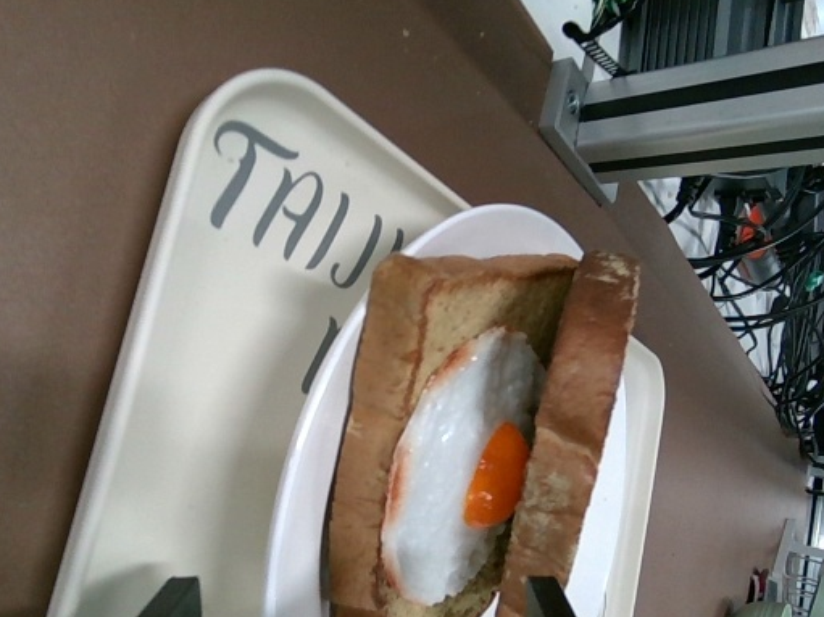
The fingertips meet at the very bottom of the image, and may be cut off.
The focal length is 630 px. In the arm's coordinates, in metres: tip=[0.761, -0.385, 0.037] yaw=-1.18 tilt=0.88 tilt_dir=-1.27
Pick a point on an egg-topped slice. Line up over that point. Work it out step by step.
Egg-topped slice: pixel (471, 467)
Spot straight below the gripper: (317, 574)
Offset right in the image ≈ 0.037 m
Offset up in the image ≈ 0.027 m
Image right, in the arm's axes = (cos(yaw), sin(yaw)) = (cos(-1.18), sin(-1.18)) = (0.381, -0.925)
Image up, in the arm's axes = (-sin(yaw), cos(yaw)) = (0.925, 0.381)
Move = offset right × image right + offset up × image up = 0.037 × (0.381, -0.925) + 0.027 × (0.925, 0.381) = (0.039, -0.024) m
New position = tip + move = (0.761, -0.385) + (0.039, -0.024) = (0.800, -0.409) m
Length of the move = √(0.039² + (-0.024)²) = 0.046 m
Lined up before the move (within 0.02 m)? 0.046 ≥ 0.02, so no
